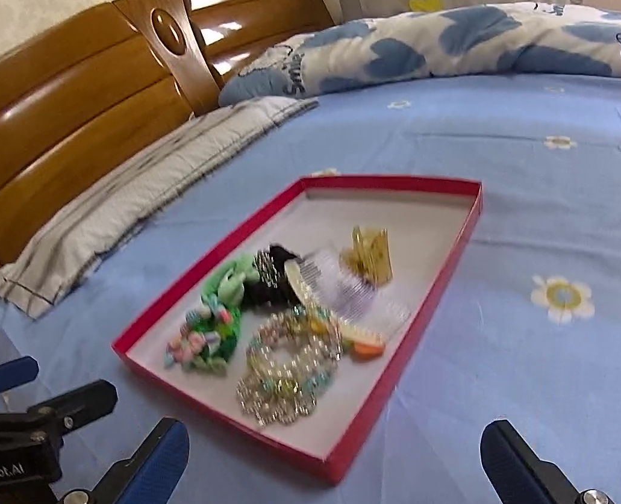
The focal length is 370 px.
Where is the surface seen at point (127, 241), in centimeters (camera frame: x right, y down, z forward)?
(-29.1, -2.6, 54.4)

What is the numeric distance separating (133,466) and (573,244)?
0.31 metres

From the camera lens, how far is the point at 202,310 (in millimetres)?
268

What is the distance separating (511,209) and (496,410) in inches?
8.33

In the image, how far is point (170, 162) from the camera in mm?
646

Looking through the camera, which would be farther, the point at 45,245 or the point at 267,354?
the point at 45,245

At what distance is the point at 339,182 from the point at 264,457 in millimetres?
310

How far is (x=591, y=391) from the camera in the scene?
144 mm

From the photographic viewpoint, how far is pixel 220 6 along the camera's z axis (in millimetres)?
1114

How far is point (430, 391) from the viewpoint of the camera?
0.18m

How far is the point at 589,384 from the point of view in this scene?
148mm

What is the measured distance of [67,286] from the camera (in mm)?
455

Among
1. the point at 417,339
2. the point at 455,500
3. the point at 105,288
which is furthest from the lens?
the point at 105,288

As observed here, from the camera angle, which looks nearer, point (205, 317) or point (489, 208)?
point (205, 317)

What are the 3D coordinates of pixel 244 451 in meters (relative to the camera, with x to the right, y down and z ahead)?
(-0.038, 0.108, 0.180)

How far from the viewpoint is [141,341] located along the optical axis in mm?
282

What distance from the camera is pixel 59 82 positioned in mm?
747

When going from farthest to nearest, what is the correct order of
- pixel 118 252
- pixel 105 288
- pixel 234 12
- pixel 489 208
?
pixel 234 12 > pixel 118 252 > pixel 105 288 > pixel 489 208

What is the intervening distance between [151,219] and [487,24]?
856mm

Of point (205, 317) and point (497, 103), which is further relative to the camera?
point (497, 103)

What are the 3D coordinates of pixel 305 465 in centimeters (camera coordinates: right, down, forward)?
(-0.3, 9.8, 15.1)

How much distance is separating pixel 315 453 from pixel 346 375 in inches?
2.05

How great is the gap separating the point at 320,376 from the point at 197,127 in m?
0.78
